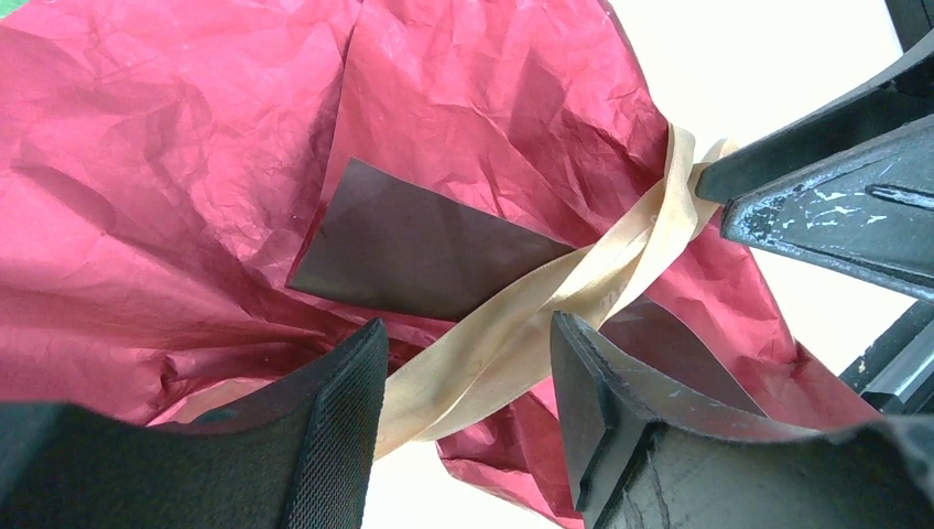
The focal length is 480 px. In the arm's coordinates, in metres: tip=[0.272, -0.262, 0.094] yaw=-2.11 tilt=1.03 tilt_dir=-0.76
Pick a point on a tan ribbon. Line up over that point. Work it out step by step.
Tan ribbon: pixel (485, 364)
Going straight down, the gripper lands at: (473, 326)
Gap right in the image ~ 0.004 m
Gap up in the image ~ -0.012 m
Image right, in the arm's axes = (cos(yaw), sin(yaw)) = (cos(-2.11), sin(-2.11)) = (-0.513, -0.858)
Image up, in the arm's axes = (-sin(yaw), cos(yaw)) = (0.858, -0.513)
Move = gap right * image right + gap up * image up = 0.004 * (-0.513, -0.858) + (-0.012) * (0.858, -0.513) = (-0.012, 0.003) m
Goal = tip + move = (0.272, -0.262) + (-0.012, 0.003) = (0.260, -0.259) m
Distance to move = sqrt((-0.012)**2 + 0.003**2) = 0.012 m
Lined up before moving (within 0.02 m)? 0.012 < 0.02, so yes
